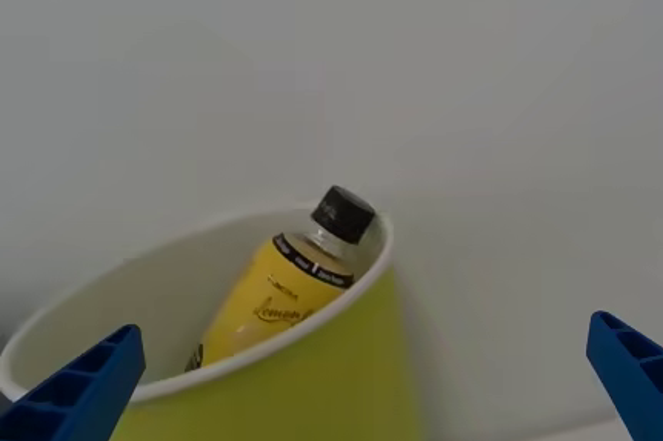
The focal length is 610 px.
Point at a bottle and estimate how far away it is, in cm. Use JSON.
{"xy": [285, 280], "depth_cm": 31.7}
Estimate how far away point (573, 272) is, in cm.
43.1
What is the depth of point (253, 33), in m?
0.38
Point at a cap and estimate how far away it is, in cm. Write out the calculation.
Pixel: (339, 212)
Opposite edges: (322, 201), (364, 229)
Apparent size = √((364 - 322)² + (229 - 201)²) = 50 px
True size ≈ 2.9 cm
Distance from the camera = focal length · true size / apparent size = 610 · 2.9 / 50 = 35.4 cm
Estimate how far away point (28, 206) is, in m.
0.40
